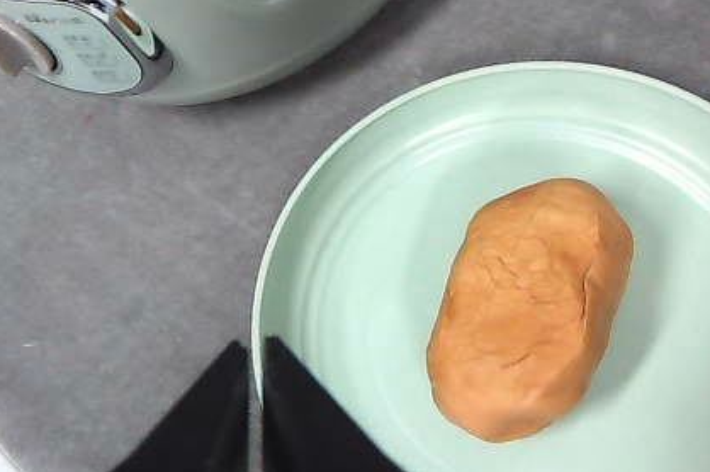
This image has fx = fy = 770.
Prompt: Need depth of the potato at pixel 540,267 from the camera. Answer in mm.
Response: 238 mm.

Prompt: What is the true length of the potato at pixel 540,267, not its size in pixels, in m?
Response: 0.088 m.

